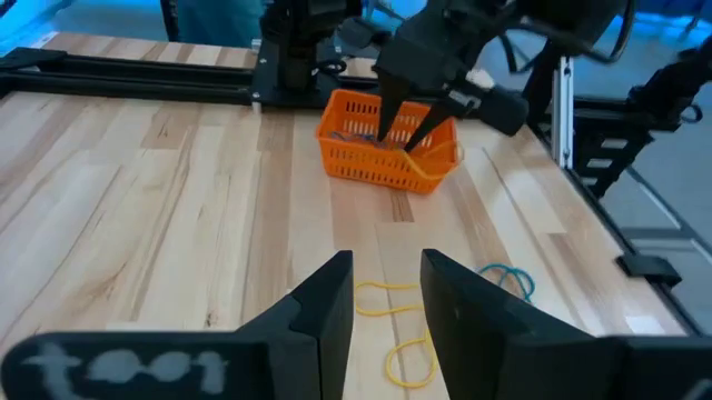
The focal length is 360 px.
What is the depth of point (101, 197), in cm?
35.5
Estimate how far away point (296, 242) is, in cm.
34.6
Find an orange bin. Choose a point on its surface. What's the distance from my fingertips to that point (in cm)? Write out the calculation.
Where the fingertips would meet: pixel (391, 266), depth ~ 11.0 cm
Orange bin: pixel (364, 160), depth ~ 39.3 cm
Ahead = object depth - fingertip depth = 39.3 - 11.0 = 28.3 cm
Right of the fingertips ~ -0.4 cm
Down from the fingertips ~ -6.6 cm
Distance = sqrt(ahead**2 + right**2 + down**2) = sqrt(28.3**2 + (-0.4)**2 + (-6.6)**2) = 29.1 cm
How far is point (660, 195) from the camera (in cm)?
200.3
